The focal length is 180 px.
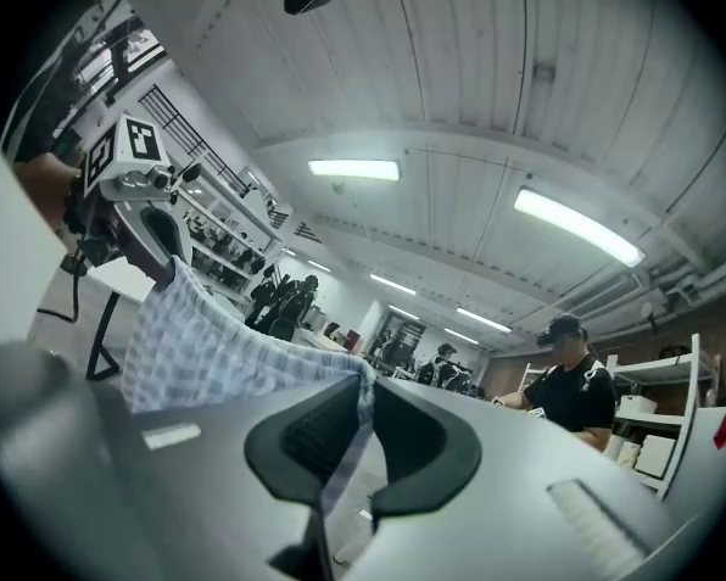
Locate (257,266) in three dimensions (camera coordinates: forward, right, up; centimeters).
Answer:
(283.2, -176.2, 39.8)

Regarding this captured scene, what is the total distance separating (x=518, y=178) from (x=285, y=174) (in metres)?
3.498

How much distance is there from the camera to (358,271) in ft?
15.732

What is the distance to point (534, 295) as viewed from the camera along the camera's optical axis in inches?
85.17

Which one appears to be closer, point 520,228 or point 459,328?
point 520,228

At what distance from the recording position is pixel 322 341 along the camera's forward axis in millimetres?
2796

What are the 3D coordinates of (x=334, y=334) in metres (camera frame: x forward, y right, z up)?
(5.315, -0.846, -1.293)

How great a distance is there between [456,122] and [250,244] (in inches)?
120.09

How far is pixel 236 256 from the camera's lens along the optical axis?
2692 mm

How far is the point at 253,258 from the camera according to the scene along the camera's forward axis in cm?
275.3

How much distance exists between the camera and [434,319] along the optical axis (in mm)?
4690

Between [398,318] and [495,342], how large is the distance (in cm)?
282.6

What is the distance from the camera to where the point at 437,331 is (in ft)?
15.874

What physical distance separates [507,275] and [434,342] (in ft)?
9.649

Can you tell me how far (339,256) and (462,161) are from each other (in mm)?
3764

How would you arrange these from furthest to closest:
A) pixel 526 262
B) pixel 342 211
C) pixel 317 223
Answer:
pixel 317 223 → pixel 342 211 → pixel 526 262

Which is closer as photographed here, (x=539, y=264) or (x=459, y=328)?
(x=539, y=264)

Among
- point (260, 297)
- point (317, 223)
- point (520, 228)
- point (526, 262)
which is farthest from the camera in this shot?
point (317, 223)

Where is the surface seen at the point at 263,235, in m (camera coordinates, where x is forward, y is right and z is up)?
(3.181, -1.890, 1.027)

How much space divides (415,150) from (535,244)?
1.732 metres

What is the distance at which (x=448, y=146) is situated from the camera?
1.229 meters

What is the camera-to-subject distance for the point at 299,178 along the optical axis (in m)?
2.866
